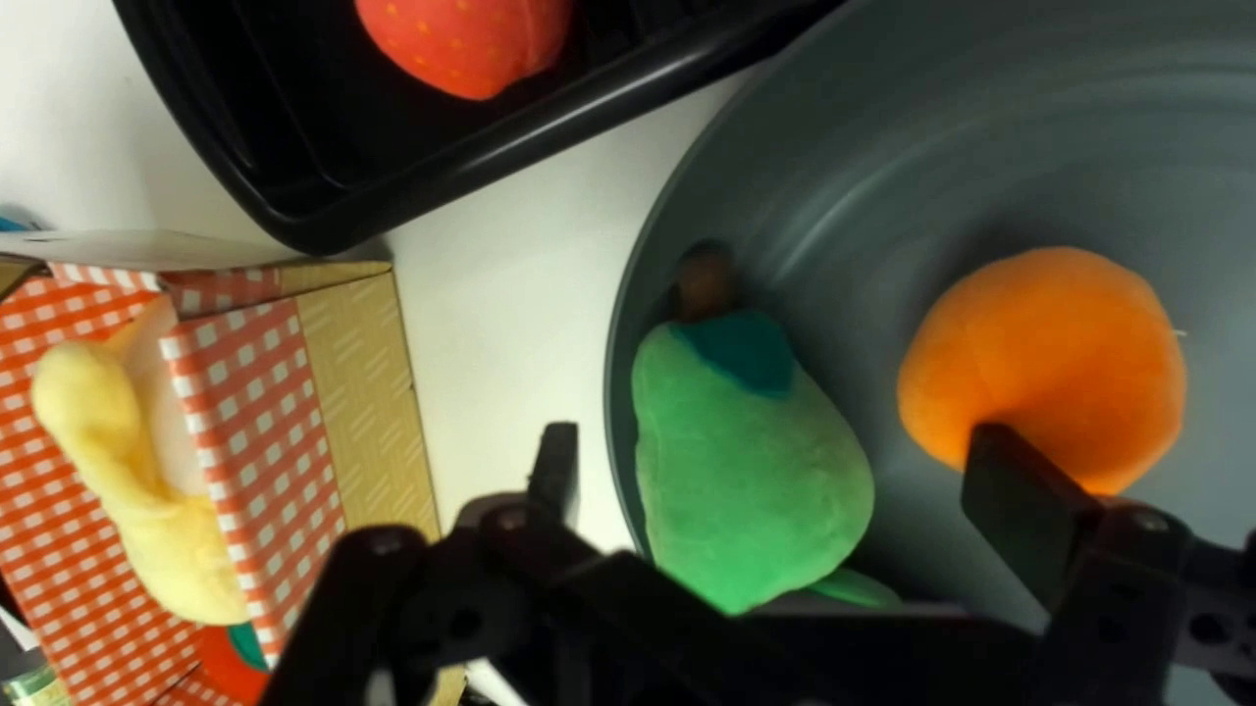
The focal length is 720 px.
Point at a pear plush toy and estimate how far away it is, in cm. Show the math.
Position in the image: (751, 471)
Endpoints: (643, 339), (812, 585)
Span in pixels = √((812 - 643)² + (585 - 339)²) = 298 px
True span ≈ 7.0 cm
Depth = focal length × true span / span in pixels = 720 × 7.0 / 298 = 16.9 cm
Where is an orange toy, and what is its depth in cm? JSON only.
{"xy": [1055, 364], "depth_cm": 13.8}
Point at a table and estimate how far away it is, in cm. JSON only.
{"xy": [501, 334], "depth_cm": 26.2}
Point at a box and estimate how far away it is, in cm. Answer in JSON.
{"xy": [368, 392], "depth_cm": 26.3}
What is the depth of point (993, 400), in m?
0.145
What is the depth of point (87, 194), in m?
0.331
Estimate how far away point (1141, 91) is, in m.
0.140
